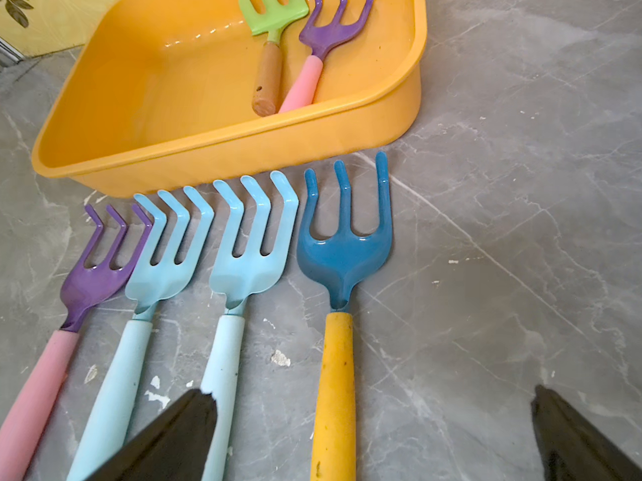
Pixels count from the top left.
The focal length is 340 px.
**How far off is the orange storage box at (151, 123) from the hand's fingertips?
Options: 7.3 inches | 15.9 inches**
15.9 inches

